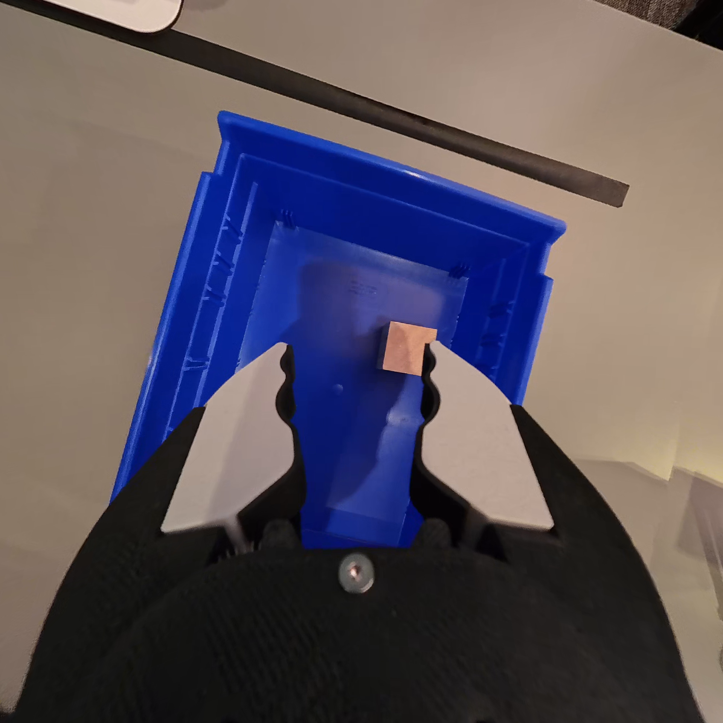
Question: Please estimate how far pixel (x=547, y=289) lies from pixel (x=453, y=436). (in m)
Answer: 0.150 meters

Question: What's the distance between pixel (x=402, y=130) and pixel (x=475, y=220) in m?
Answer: 0.148 meters

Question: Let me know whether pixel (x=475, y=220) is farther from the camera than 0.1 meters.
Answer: yep

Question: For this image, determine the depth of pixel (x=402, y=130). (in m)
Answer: 0.278 meters

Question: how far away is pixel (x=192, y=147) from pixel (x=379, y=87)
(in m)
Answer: 0.175 meters

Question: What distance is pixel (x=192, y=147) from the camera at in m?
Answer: 0.263 meters

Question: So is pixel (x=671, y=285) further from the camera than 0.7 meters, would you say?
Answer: nope

